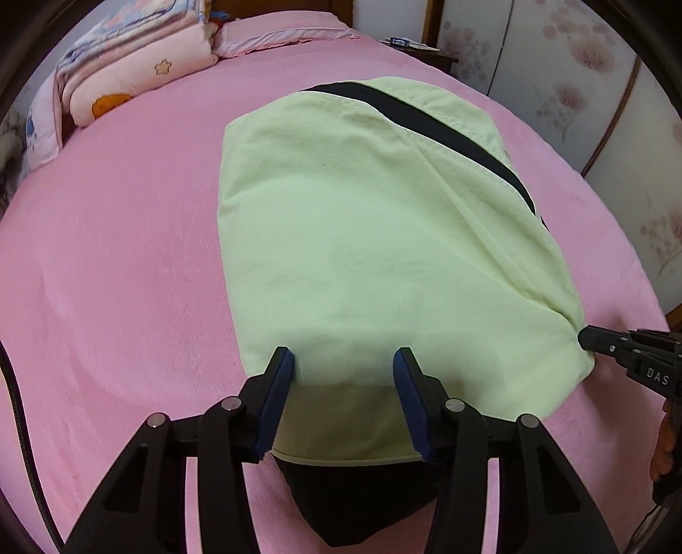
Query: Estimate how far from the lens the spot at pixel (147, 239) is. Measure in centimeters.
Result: Close to 22.9 cm.
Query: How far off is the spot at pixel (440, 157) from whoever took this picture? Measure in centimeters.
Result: Looks like 17.0 cm.
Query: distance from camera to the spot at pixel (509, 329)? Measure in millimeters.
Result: Estimated at 149 mm.
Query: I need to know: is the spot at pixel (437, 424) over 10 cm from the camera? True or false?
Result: False
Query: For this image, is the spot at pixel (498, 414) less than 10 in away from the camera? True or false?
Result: True
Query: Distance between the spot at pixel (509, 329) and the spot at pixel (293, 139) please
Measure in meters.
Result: 0.205 m
